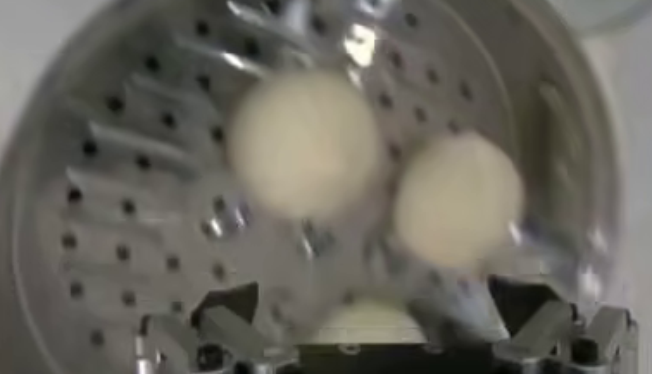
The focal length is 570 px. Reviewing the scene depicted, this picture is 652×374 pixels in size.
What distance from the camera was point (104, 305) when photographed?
11.27 inches

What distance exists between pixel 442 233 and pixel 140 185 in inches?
6.14

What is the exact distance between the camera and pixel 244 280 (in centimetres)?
30.9

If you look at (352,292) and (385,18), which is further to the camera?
(352,292)

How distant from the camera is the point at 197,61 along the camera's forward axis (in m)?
0.267

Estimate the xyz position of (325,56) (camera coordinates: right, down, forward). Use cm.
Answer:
(0.0, -6.7, 28.9)

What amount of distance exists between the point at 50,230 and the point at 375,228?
0.167 m

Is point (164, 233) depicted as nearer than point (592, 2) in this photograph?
Yes

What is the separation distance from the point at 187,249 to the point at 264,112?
8.6 centimetres

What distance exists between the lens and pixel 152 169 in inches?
10.83

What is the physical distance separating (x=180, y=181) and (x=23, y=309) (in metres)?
0.089

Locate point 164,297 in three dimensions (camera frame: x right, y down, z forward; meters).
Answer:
(-0.082, 0.056, 0.296)

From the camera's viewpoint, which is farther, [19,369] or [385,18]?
[385,18]

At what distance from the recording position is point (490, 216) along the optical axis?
30.0 cm

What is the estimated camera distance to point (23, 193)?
25.3 centimetres

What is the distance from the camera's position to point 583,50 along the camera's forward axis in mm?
259

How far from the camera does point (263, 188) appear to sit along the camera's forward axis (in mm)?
262

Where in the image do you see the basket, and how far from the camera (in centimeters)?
(104, 230), 27.5 centimeters
